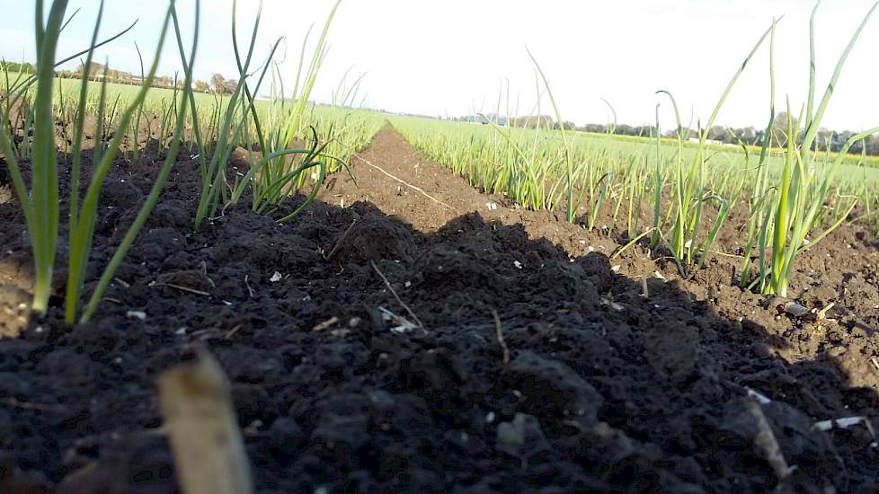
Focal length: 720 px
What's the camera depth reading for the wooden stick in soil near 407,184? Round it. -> 1.11 meters
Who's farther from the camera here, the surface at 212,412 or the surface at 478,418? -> the surface at 478,418
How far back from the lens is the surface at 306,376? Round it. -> 0.51 meters
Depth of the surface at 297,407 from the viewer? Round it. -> 0.48 meters
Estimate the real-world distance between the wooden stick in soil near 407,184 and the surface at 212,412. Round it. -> 0.79 meters
